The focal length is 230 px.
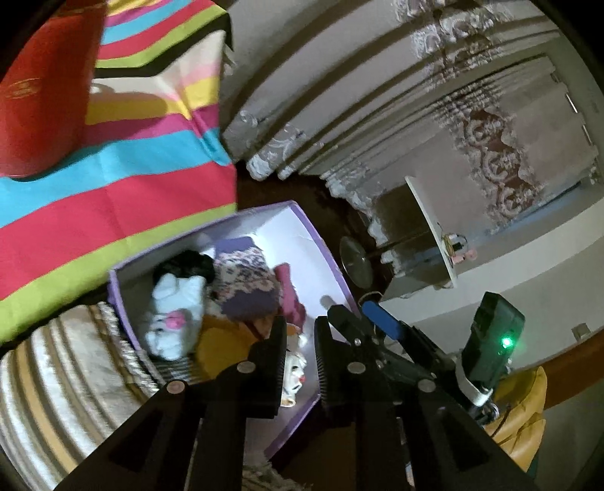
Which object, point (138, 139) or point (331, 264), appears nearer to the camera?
point (138, 139)

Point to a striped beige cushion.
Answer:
(56, 377)

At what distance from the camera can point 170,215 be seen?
220mm

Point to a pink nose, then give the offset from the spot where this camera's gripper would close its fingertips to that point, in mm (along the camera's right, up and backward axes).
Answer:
(173, 321), offset (-124, -26, -70)

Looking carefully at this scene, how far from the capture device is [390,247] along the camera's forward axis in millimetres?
1579

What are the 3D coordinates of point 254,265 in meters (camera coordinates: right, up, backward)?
(-0.059, -0.008, -0.304)

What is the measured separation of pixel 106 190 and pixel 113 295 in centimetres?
11.3

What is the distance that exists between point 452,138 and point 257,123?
1.293 m

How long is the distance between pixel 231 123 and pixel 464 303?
5.452 ft

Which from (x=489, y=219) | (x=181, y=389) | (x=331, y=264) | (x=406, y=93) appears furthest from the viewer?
(x=489, y=219)

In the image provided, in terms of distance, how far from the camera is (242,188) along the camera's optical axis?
118.8 cm

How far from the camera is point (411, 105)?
3.298ft

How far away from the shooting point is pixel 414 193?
1103 millimetres

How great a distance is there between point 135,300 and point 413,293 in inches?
62.84

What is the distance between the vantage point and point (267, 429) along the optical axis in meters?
0.215

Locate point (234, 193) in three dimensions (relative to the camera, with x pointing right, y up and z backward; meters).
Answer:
(-0.087, 0.091, -0.300)

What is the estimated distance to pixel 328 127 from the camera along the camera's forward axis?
990 mm

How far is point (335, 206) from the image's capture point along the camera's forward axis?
1889mm
